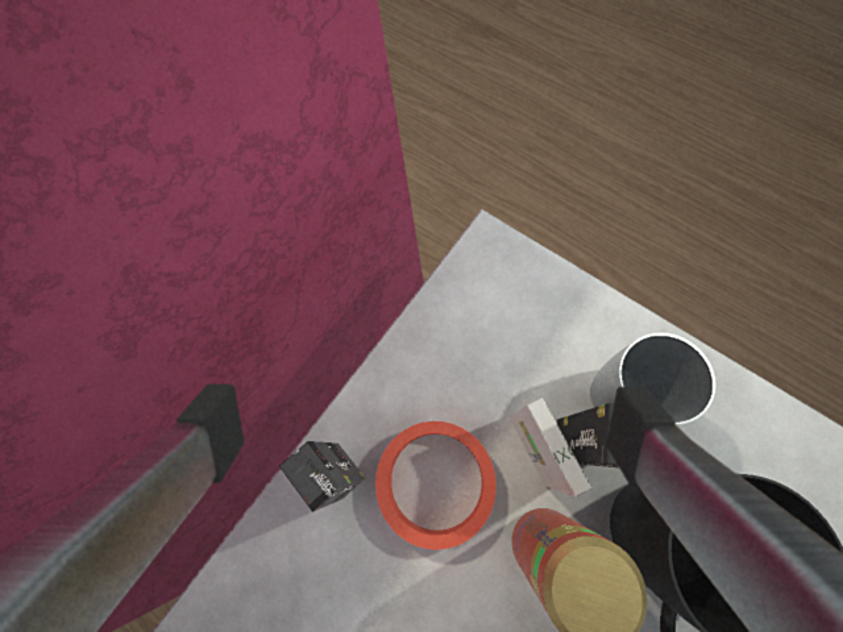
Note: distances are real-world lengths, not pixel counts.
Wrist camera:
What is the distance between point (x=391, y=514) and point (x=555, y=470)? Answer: 5 inches.
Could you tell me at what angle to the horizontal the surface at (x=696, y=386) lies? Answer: 89°.
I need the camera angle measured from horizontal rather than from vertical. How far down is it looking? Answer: 72°.
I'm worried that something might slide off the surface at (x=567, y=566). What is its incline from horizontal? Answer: 1°.
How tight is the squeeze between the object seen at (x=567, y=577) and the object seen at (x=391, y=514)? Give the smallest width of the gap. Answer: 1 inch.
